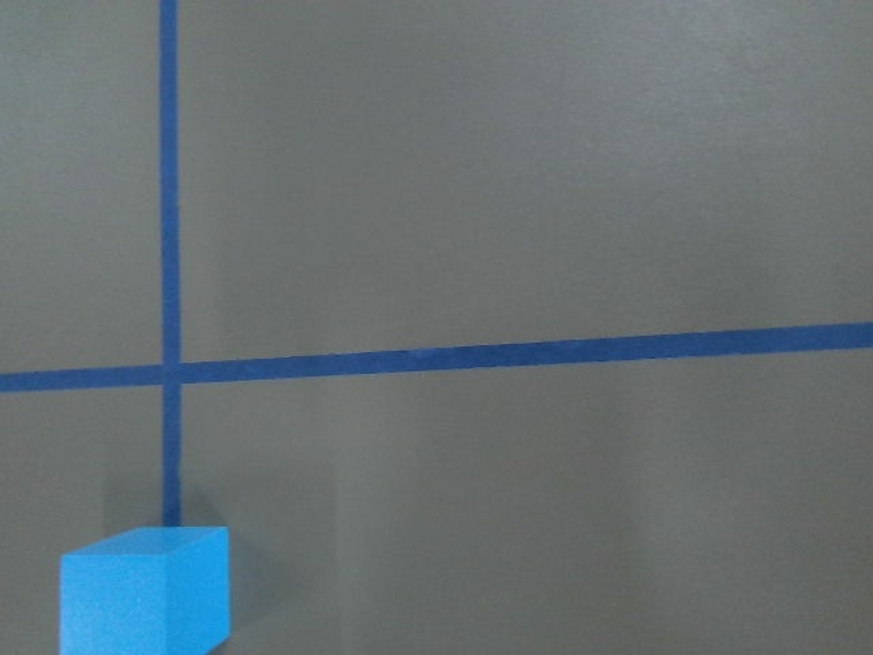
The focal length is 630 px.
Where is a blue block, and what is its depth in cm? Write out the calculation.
Pixel: (146, 590)
Opposite edges: (60, 590), (228, 590)
Apparent size = 228 - 60 = 168 px
Real size ~ 6.8 cm
Distance from the camera = focal length * real size / apparent size = 630 * 6.8 / 168 = 25.5 cm
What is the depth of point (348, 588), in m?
0.28
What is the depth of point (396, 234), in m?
0.29
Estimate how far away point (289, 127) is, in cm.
30.4
